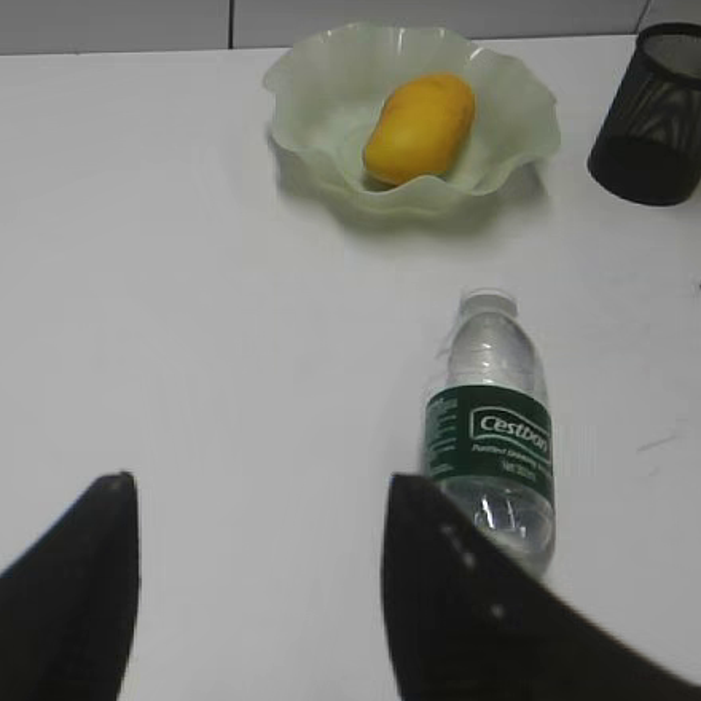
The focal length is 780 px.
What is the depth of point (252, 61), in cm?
69.3
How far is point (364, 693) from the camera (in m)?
0.335
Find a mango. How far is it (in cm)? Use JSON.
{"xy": [424, 125], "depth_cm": 54.5}
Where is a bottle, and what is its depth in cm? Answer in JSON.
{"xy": [488, 451], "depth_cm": 34.8}
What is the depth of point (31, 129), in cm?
61.0
